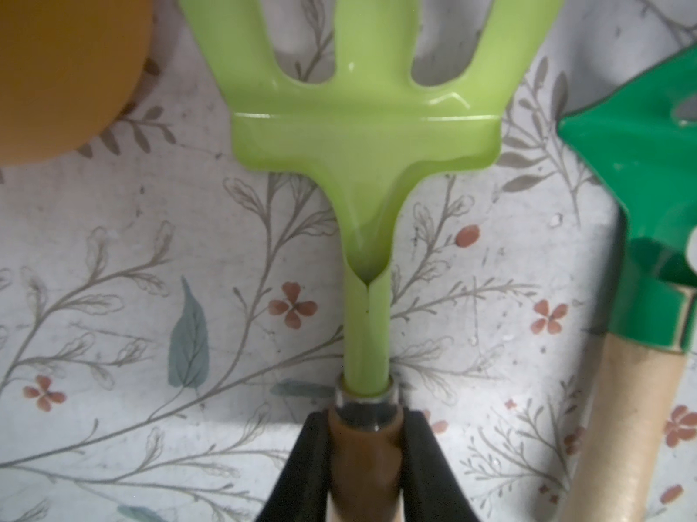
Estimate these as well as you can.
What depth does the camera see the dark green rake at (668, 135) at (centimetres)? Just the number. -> 7.4
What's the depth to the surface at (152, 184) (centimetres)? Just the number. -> 8.6
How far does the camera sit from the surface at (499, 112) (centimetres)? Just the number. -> 7.6
